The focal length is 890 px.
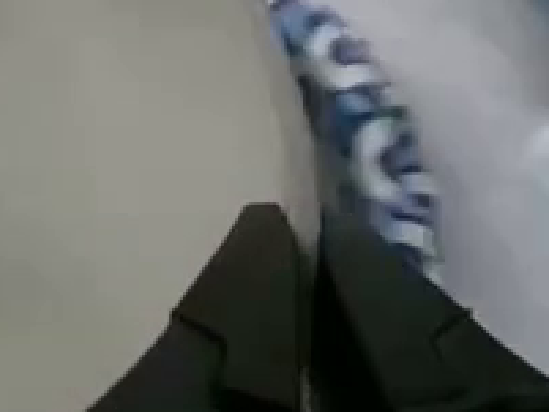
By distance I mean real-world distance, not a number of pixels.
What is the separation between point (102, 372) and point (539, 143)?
230mm

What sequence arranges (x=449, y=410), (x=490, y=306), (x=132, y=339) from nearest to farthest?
(x=449, y=410) < (x=132, y=339) < (x=490, y=306)

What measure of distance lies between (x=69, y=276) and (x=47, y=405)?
2.1 cm

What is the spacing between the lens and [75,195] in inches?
5.42

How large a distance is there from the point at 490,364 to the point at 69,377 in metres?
0.091

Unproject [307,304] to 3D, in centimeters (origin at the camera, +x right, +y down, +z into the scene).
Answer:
(0.3, 0.9, 8.7)

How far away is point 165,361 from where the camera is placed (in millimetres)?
68

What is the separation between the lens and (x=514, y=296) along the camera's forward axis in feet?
1.051

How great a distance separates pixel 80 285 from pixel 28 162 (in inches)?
0.84

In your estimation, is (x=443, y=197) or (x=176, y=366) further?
(x=443, y=197)

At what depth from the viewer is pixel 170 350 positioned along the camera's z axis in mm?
70

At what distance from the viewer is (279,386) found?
0.065 meters

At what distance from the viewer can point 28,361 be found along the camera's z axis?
0.147m

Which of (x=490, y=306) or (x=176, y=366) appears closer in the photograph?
(x=176, y=366)

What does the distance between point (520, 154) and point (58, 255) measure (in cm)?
22.8

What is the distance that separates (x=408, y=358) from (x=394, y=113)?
19.9 cm

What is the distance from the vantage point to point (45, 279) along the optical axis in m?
0.144

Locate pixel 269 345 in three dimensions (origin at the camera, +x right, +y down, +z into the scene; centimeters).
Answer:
(-0.1, 1.1, 7.1)

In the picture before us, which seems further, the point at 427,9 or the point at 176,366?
the point at 427,9

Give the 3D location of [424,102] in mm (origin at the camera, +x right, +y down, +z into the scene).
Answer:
(58, -42, 351)

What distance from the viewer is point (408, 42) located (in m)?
0.359

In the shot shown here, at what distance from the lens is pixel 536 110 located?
0.332 metres

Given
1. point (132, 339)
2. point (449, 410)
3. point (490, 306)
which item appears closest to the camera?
point (449, 410)
